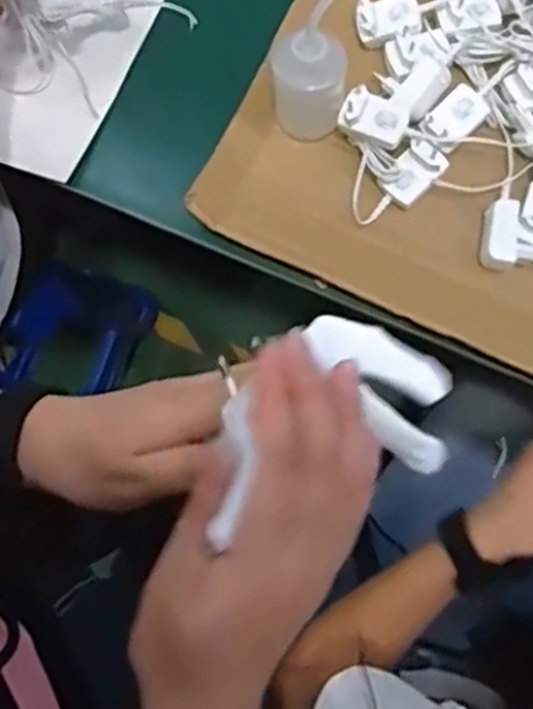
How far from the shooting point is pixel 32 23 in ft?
2.19

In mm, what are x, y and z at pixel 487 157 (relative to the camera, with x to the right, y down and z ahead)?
(205, -184, 684)

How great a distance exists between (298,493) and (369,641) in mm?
338

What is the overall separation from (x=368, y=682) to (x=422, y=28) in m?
0.54

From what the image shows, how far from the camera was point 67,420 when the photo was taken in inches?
14.90

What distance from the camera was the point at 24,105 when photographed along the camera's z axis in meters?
0.72

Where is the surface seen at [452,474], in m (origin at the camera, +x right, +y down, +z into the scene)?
(0.199, 0.119, 0.852)

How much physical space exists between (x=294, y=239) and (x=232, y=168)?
0.292 ft

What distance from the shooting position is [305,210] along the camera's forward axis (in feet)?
2.36

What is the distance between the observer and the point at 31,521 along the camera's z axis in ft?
1.32

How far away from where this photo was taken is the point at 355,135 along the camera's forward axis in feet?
2.18

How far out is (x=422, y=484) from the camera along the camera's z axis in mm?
868

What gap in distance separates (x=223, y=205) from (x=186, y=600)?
0.43m

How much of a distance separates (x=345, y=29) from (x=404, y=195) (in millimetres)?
191

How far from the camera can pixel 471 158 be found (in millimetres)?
689

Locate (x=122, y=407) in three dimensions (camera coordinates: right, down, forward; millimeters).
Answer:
(-67, 21, 373)

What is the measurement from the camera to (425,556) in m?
0.61
